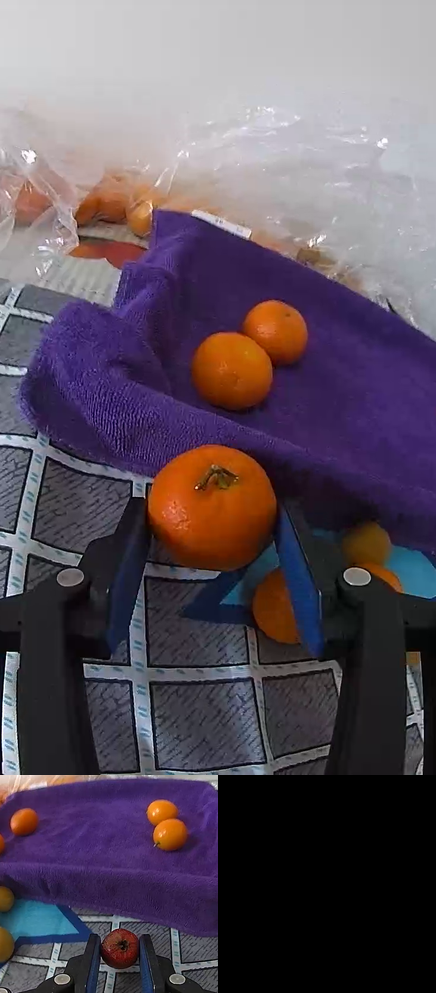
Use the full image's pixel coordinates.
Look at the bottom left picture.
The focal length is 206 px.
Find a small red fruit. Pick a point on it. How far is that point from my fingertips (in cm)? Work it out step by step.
Where the fingertips would meet: pixel (121, 944), depth ≈ 12.9 cm
Small red fruit: pixel (119, 948), depth ≈ 10.6 cm
Ahead = object depth - fingertip depth = 10.6 - 12.9 = -2.3 cm
Right of the fingertips ≈ -0.1 cm
Down from the fingertips ≈ -0.4 cm
Straight-line distance = √(ahead² + right² + down²) = √((-2.3)² + (-0.1)² + (-0.4)²) = 2.3 cm
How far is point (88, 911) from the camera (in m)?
0.16
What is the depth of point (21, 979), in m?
0.12
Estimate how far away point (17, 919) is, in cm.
16.4
